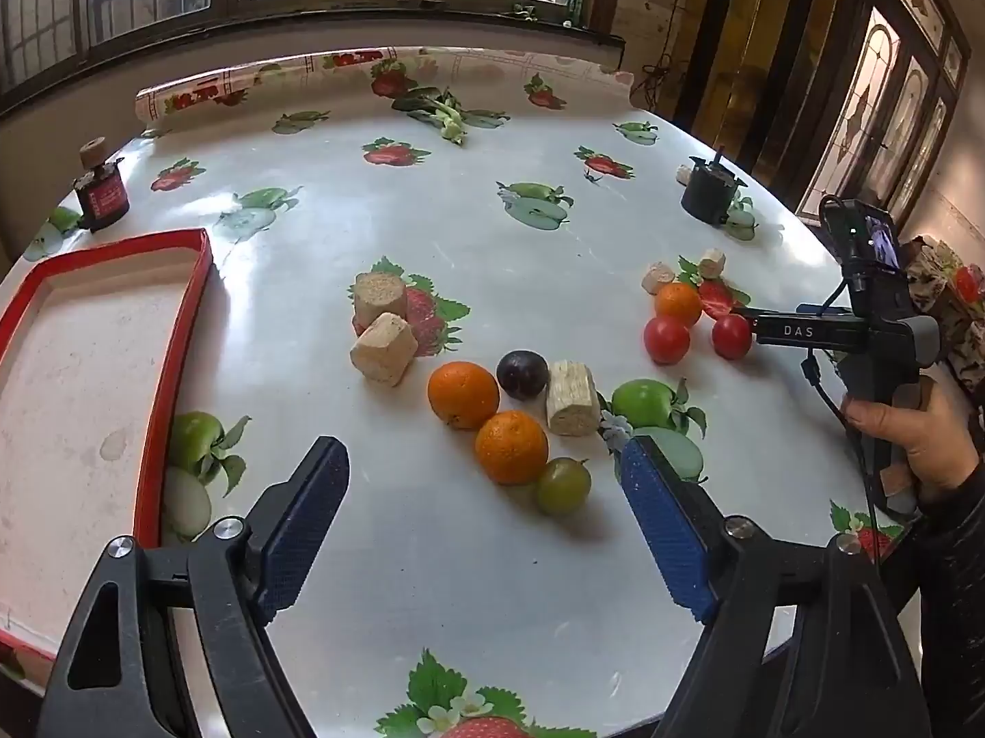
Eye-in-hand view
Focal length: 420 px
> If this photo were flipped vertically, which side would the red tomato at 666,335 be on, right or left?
right
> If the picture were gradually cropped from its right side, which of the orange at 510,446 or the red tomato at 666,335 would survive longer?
the orange
